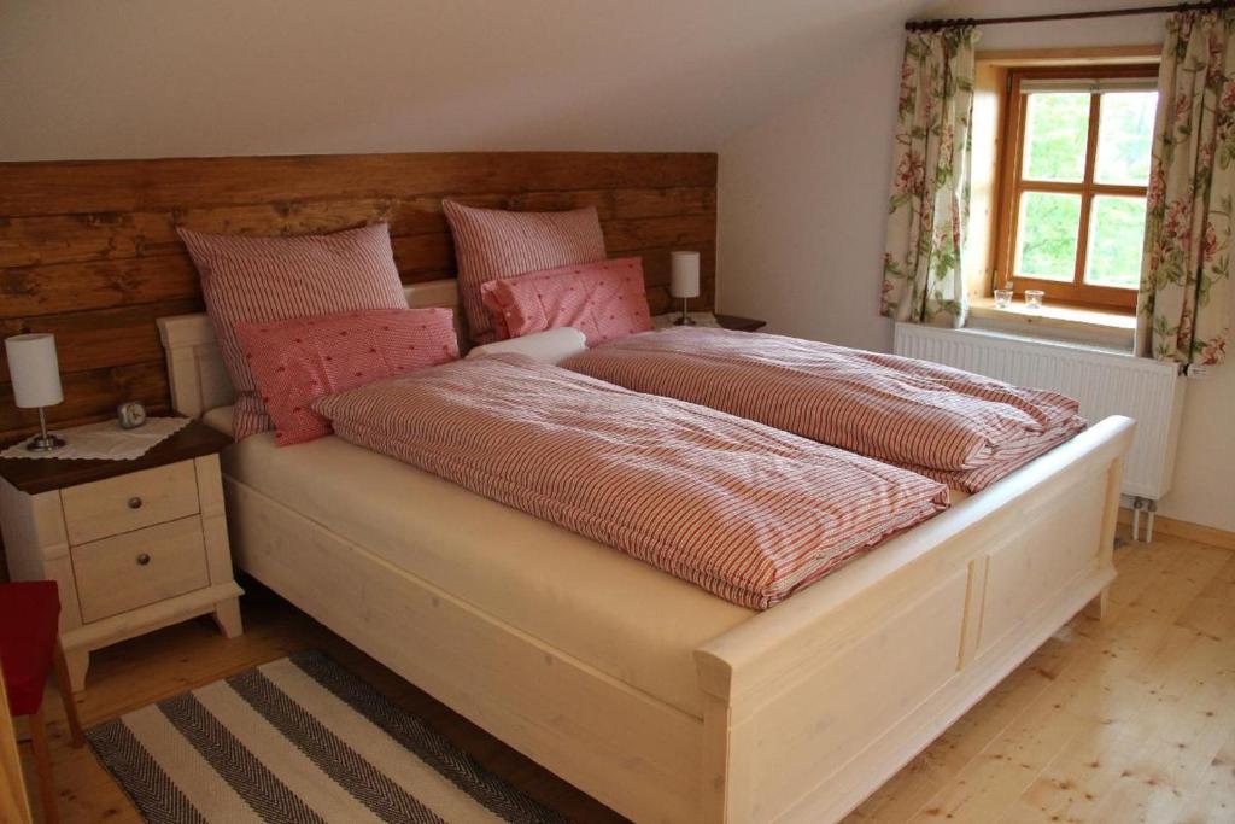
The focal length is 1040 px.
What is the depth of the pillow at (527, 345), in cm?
321.9
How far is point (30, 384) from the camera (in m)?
2.395
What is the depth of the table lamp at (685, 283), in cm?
400.8
